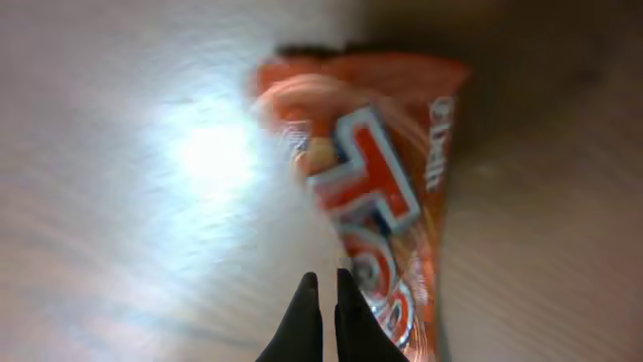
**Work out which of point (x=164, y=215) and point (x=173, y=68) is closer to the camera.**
point (x=173, y=68)

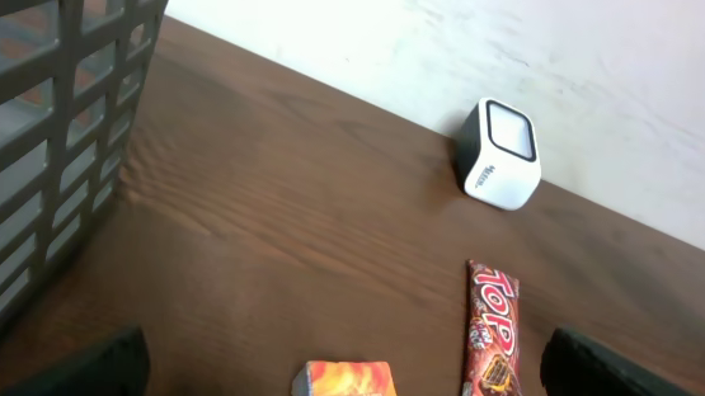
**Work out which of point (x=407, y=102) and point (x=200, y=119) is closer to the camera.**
point (x=200, y=119)

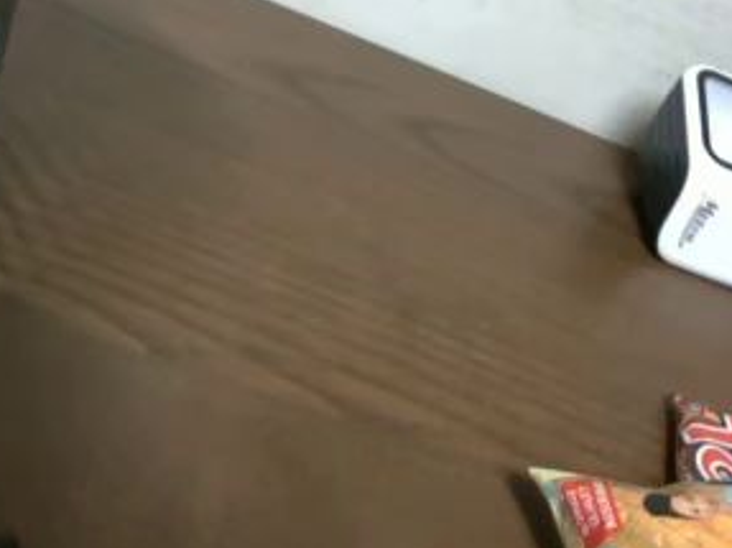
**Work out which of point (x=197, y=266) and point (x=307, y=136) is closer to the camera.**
point (x=197, y=266)

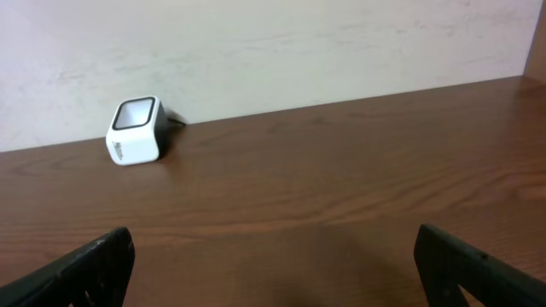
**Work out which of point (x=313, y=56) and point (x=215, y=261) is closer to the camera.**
point (x=215, y=261)

